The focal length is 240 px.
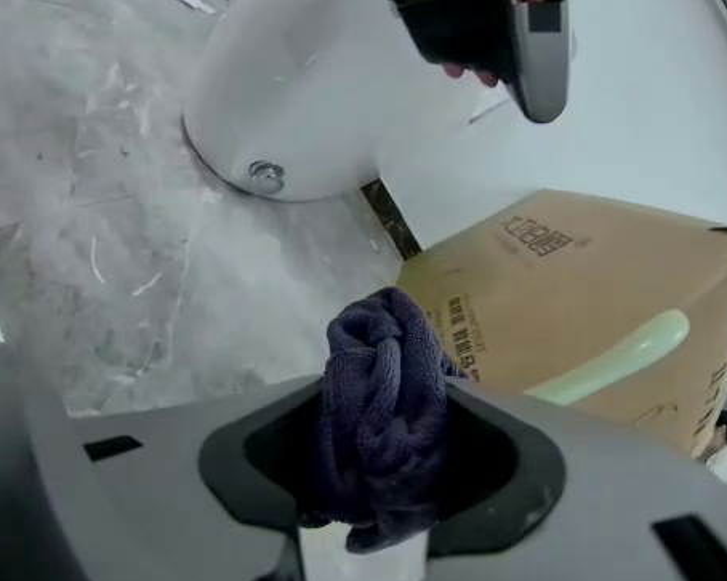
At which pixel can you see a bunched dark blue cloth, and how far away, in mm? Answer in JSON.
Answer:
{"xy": [380, 396], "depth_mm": 87}

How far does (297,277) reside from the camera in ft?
1.315

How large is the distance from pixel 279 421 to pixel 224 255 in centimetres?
27.8

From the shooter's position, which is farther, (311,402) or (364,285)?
(364,285)

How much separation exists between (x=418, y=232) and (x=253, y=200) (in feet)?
2.336

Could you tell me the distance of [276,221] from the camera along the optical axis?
1.345ft

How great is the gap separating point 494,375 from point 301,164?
400 mm

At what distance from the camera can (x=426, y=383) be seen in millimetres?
89

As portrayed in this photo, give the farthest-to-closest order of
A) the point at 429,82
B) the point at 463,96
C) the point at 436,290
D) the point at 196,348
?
the point at 436,290, the point at 463,96, the point at 429,82, the point at 196,348

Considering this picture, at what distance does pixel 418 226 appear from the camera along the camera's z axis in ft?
3.073

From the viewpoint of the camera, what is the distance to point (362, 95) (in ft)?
0.802

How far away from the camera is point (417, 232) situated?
3.119 ft

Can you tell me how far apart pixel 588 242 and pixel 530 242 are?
139 millimetres

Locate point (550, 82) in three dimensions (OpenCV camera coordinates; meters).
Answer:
(0.103, -0.113, 0.081)

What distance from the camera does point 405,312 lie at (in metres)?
0.107

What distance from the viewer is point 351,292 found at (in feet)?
1.751

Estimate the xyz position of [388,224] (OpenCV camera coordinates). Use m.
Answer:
(0.102, -0.272, 0.971)

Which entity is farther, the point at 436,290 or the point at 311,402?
the point at 436,290
